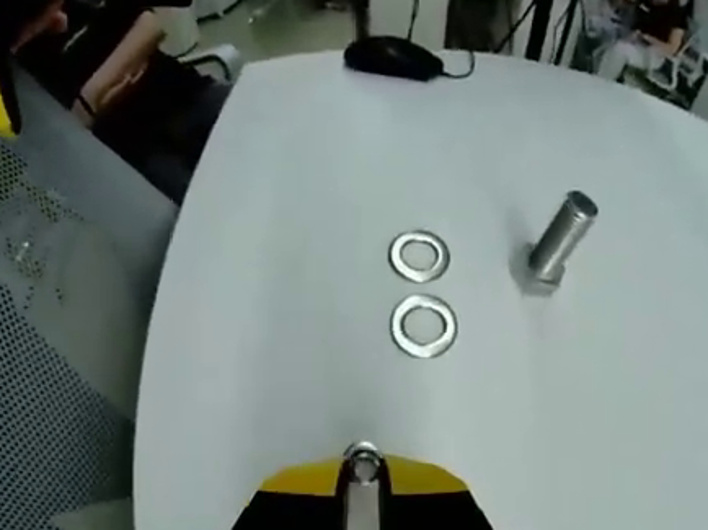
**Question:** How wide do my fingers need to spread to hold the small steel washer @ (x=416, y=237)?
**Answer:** I'd say 0.036 m.

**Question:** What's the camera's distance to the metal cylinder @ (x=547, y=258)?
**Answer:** The metal cylinder @ (x=547, y=258) sits about 0.165 m away.

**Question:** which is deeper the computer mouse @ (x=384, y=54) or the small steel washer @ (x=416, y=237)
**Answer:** The computer mouse.

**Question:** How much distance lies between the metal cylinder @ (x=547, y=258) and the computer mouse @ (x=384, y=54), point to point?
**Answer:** Roughly 0.282 m in a straight line.

